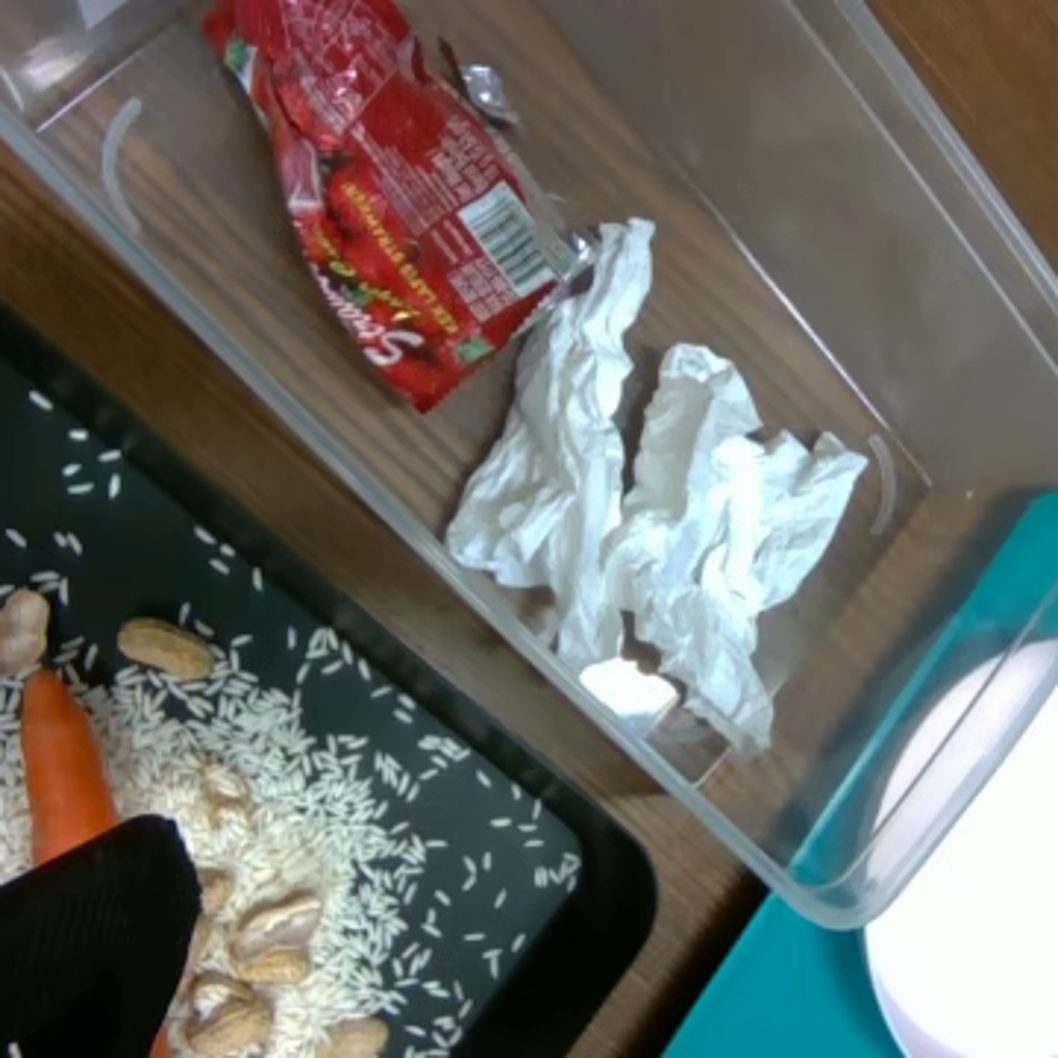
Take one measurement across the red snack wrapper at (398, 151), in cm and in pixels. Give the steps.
Physical span ≈ 6.2 cm
Opposite edges: (295, 226), (463, 104)
Span in the image = √((463 - 295)² + (226 - 104)²) = 208 px
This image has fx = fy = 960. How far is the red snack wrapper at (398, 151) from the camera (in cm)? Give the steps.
Distance from the camera = focal length × physical span / span in the image = 960 × 6.2 / 208 = 28.6 cm
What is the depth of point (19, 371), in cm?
26.0
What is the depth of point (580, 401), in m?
0.302
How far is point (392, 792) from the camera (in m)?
0.297
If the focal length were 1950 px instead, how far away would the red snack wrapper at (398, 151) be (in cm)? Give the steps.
Distance from the camera = focal length × physical span / span in the image = 1950 × 6.2 / 208 = 58.1 cm
